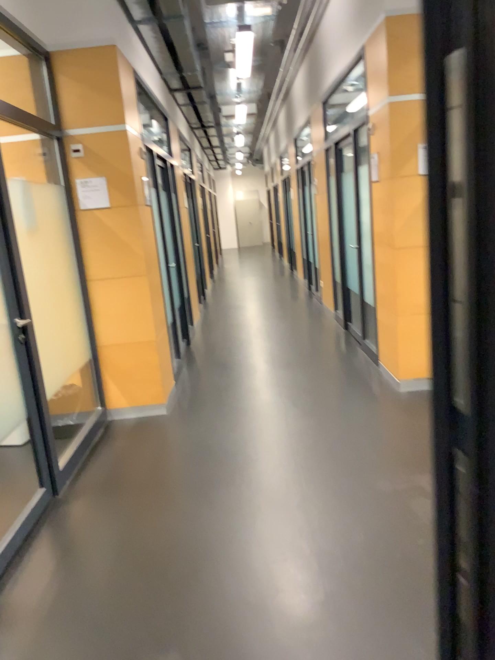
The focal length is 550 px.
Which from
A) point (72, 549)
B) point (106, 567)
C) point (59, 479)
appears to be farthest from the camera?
point (59, 479)

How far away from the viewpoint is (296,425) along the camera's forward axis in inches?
149

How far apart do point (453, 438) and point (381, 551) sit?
198 cm

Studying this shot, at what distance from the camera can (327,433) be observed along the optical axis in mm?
3602

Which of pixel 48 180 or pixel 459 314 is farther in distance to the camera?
pixel 48 180

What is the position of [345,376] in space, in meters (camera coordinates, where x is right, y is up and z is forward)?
(0.86, -0.46, 4.72)

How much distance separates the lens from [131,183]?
3.88 meters

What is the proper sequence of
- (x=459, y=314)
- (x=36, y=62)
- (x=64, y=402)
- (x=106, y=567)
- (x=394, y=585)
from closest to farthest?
(x=459, y=314), (x=394, y=585), (x=106, y=567), (x=36, y=62), (x=64, y=402)

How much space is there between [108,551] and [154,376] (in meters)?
1.75

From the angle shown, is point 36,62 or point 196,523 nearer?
point 196,523

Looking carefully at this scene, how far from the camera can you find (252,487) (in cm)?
297

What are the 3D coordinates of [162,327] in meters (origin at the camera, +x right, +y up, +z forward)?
(-0.63, -0.03, 4.08)

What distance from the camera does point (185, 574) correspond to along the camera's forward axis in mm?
2287

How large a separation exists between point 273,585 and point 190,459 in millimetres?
1312

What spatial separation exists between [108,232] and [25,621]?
2.55 meters

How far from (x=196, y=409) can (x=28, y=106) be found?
2.48 meters

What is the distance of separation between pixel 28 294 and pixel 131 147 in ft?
4.17

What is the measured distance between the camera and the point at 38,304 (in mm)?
3891

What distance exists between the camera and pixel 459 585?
0.58m

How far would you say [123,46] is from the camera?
3871mm

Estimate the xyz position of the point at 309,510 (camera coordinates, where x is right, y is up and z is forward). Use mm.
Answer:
(310, -923, 2686)

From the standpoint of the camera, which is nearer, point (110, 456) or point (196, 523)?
point (196, 523)

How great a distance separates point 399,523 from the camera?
251cm
